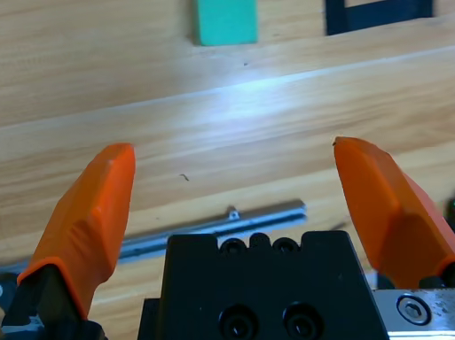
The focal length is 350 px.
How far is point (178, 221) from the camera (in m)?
0.307
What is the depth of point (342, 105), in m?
0.306
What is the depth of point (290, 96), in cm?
29.7
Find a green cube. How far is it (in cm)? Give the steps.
Pixel: (226, 4)
Edge pixels: (197, 14), (256, 12)
Apparent span = √((256 − 197)² + (14 − 12)²) = 59 px
Real span ≈ 4.0 cm
Depth = focal length × real span / apparent span = 350 × 4.0 / 59 = 23.7 cm
